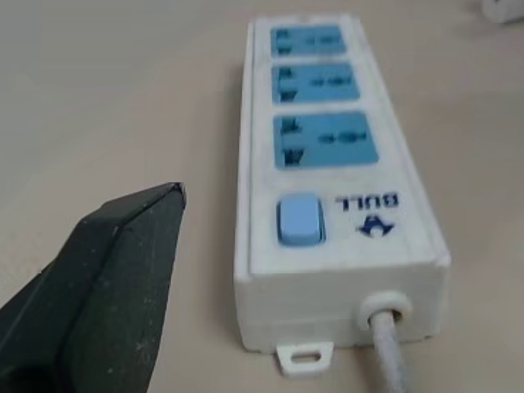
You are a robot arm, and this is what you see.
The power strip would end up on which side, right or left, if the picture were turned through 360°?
right
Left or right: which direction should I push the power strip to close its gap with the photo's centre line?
left
